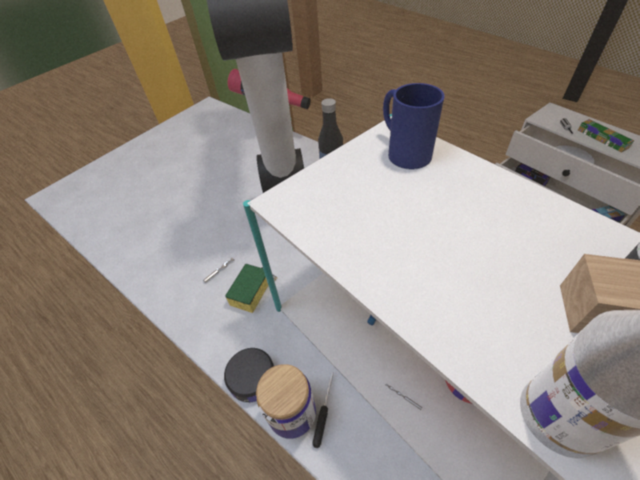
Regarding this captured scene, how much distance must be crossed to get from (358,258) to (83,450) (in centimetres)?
161.2

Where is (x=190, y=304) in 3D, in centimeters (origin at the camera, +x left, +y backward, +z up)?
(26.8, -75.2, -13.3)

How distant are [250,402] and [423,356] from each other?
37.3 centimetres

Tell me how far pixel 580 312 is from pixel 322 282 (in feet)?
1.567

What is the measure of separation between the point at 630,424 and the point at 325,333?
497 millimetres

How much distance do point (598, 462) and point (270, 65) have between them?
0.566 m

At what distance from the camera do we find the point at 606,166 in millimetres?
1494

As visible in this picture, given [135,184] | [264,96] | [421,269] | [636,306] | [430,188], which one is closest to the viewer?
[636,306]

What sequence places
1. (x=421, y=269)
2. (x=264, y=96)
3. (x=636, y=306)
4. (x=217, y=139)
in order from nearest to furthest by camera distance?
(x=636, y=306), (x=421, y=269), (x=264, y=96), (x=217, y=139)

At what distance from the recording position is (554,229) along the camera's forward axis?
0.442m

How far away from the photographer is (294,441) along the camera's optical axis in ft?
1.881

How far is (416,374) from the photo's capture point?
62.0 cm

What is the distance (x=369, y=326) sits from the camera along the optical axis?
684 mm

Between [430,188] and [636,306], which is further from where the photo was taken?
[430,188]

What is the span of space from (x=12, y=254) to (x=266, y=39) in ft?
8.037

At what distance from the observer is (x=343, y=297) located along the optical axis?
0.729m

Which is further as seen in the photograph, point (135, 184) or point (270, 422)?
point (135, 184)

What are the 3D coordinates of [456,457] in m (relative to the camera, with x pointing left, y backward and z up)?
(-0.201, -0.538, -0.320)

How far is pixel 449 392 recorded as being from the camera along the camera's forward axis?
23.52 inches

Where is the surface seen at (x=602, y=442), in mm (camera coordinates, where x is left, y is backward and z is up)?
(-194, -250, -138)

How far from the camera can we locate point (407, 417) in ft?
1.895

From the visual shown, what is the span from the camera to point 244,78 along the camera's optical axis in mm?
547
